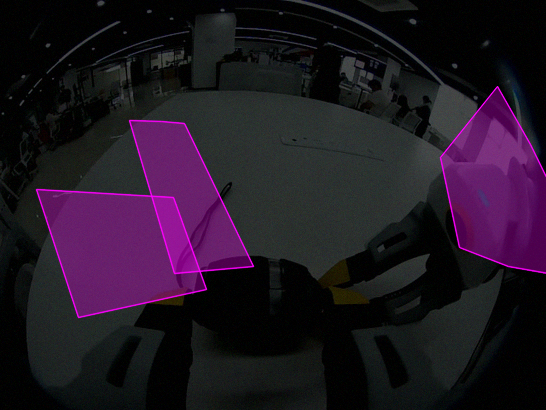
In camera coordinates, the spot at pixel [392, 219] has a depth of 258 millimeters.
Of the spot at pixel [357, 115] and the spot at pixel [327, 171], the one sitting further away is the spot at pixel [357, 115].
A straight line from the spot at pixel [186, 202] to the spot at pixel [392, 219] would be 334 millimeters long.
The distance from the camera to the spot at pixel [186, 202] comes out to 231 millimeters.
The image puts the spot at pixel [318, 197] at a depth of 269 millimeters.
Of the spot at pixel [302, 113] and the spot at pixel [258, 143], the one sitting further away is the spot at pixel [302, 113].
